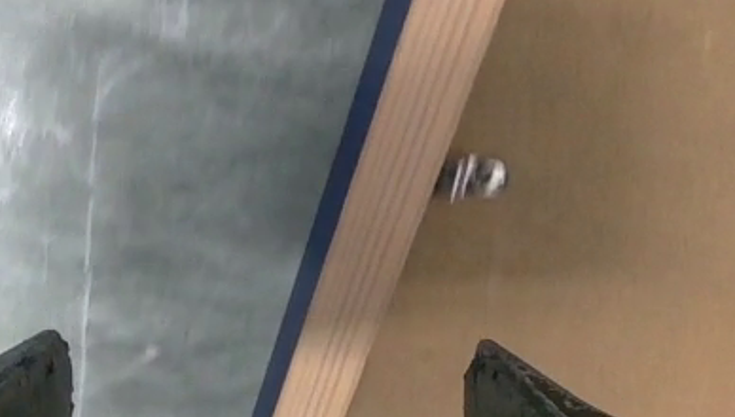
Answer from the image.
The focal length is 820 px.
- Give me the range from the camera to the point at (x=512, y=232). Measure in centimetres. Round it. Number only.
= 17
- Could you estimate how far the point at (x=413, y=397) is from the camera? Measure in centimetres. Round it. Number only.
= 19
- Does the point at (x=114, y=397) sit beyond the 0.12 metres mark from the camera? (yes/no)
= yes
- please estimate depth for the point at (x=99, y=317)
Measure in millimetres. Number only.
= 173
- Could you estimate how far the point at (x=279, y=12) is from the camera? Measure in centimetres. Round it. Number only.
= 15
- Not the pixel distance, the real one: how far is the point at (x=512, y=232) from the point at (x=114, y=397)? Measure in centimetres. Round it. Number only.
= 10
